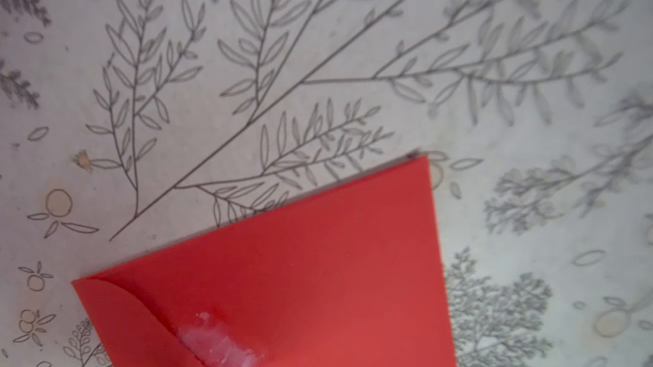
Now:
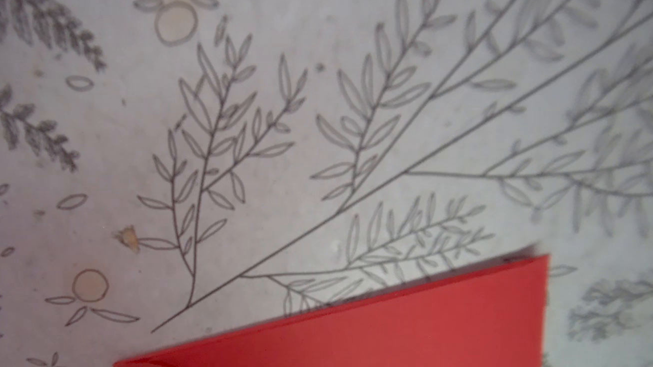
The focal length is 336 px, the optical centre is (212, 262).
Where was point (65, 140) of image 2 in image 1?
[28, 84]
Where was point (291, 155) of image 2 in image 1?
[202, 78]
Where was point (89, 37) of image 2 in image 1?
[36, 0]
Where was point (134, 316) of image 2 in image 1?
[95, 227]
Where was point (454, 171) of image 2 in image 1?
[346, 77]
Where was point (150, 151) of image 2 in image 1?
[91, 86]
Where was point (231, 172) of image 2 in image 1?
[155, 97]
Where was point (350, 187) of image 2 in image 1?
[255, 100]
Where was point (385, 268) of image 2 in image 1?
[296, 172]
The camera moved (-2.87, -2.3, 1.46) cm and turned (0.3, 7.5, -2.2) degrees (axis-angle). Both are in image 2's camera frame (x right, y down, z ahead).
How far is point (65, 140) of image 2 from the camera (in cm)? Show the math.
In image 1: (28, 84)
Lens distortion: small, but non-square pixels can throw off triangulation
Depth ~ 6.8 cm
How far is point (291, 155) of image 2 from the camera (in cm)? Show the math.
In image 1: (202, 78)
Lens distortion: small, but non-square pixels can throw off triangulation
Depth ~ 7.0 cm
